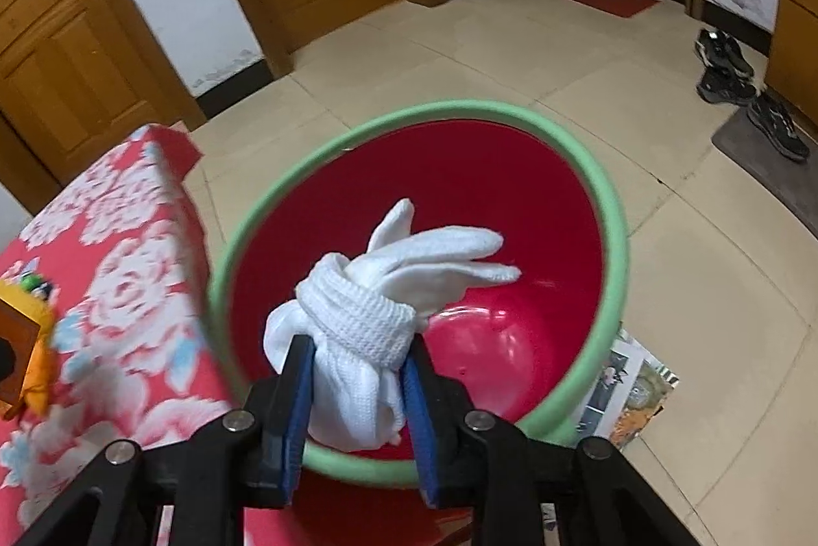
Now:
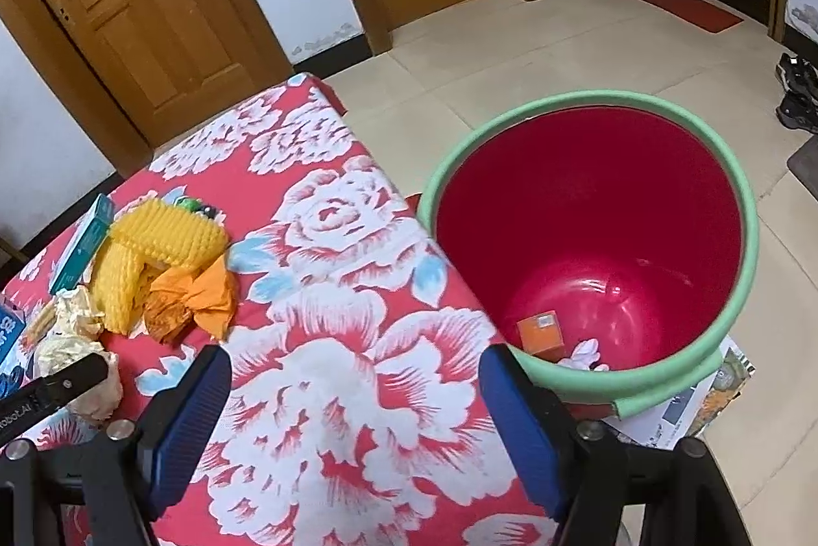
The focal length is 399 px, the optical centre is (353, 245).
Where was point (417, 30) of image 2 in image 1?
[319, 48]
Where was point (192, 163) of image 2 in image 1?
[47, 232]
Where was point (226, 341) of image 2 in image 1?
[47, 418]
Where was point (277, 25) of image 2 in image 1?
[176, 59]
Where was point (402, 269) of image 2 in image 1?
[163, 351]
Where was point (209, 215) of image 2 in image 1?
[46, 291]
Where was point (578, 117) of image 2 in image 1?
[407, 139]
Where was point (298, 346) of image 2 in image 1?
[89, 426]
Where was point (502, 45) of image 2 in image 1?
[403, 56]
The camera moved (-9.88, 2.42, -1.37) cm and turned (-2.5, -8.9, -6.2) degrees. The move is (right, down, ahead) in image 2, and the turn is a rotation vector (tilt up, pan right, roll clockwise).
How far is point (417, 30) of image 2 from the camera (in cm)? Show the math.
Match in image 1: (319, 48)
Lens distortion: too large to triangulate
Depth by eye ~ 173.1 cm
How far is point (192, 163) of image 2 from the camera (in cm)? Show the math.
Match in image 1: (47, 232)
Lens distortion: too large to triangulate
Depth by eye ~ 39.9 cm
